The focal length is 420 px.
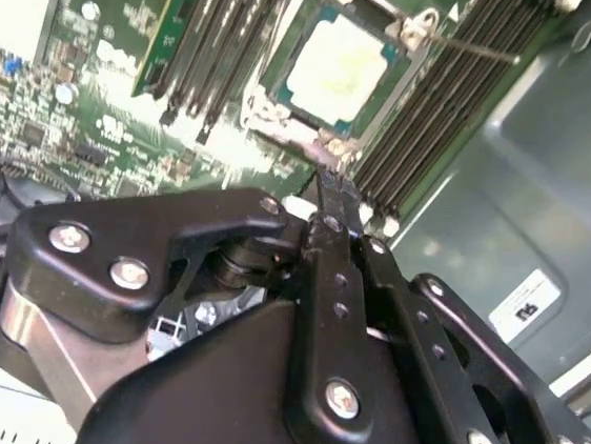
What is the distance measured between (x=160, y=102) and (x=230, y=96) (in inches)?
1.47

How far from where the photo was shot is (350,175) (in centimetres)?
25.7

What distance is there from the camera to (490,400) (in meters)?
0.097

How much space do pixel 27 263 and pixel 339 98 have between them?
18.7cm

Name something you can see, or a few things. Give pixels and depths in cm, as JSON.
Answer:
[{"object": "thin locking lever", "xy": [483, 51], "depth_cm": 22.0}]

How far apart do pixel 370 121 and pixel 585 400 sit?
163 mm

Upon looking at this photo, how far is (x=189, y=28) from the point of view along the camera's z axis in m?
0.206

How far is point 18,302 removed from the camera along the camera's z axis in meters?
0.067

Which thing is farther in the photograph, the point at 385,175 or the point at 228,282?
the point at 385,175

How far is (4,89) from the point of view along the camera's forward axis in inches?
8.70

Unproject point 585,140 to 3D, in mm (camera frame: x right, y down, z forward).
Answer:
(126, -35, 179)

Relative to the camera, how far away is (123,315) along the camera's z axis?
0.065 metres

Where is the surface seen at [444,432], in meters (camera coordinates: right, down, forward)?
(0.024, 0.034, 0.066)

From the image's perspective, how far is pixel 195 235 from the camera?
0.296 feet

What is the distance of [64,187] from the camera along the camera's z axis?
0.252 metres

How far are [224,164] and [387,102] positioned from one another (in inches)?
3.96

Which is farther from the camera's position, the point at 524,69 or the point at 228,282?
the point at 524,69

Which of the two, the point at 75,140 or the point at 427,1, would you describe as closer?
the point at 427,1
